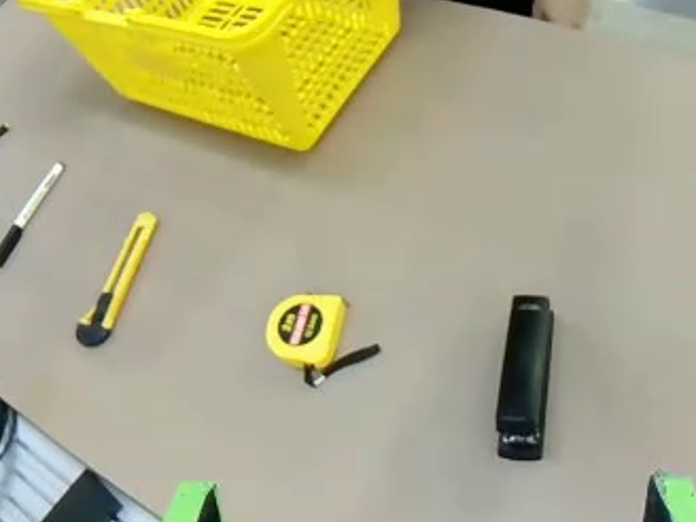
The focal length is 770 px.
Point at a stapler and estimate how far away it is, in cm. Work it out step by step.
Position in the image: (527, 374)
Opposite edges: (517, 460), (530, 295)
Size in the image = sqrt((530 - 517)**2 + (460 - 295)**2) = 166 px
True size ~ 12.1 cm
Depth = focal length * true size / size in the image = 770 * 12.1 / 166 = 56.1 cm
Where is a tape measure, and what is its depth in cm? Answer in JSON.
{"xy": [304, 332], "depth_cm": 61.0}
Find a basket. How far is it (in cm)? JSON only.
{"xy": [247, 73], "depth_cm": 61.0}
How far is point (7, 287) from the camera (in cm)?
72.7
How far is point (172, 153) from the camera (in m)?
0.77
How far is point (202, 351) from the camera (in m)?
0.64
